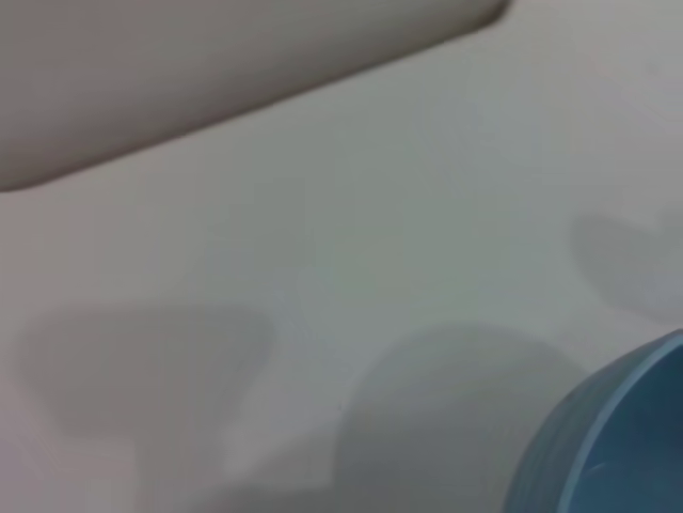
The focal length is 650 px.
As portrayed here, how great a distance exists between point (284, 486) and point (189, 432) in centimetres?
4.3

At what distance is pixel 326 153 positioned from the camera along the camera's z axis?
34.7 cm

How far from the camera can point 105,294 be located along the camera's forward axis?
0.28 metres

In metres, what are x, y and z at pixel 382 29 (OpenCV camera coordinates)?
(0.029, -0.138, 0.391)

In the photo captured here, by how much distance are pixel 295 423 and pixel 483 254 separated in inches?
5.16

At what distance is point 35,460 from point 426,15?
32.4 cm

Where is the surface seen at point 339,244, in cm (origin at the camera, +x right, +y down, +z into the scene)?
(0.3, -0.7, 31.8)

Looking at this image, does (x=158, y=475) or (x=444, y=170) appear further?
(x=444, y=170)

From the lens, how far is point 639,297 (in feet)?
1.10

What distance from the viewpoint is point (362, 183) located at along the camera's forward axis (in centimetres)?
34.0

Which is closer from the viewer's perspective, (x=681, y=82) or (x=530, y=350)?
(x=530, y=350)

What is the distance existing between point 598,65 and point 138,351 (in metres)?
0.34

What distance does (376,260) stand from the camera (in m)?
0.32

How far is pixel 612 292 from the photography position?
13.11 inches

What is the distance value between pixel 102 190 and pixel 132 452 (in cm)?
12.6

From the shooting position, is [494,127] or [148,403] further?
[494,127]

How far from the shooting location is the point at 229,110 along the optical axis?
37.4cm

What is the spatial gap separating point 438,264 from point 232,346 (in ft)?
0.36

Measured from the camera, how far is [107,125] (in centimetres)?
32.9

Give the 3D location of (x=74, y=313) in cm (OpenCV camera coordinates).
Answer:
(-11.0, 2.3, 27.7)

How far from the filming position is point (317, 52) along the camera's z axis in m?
0.37
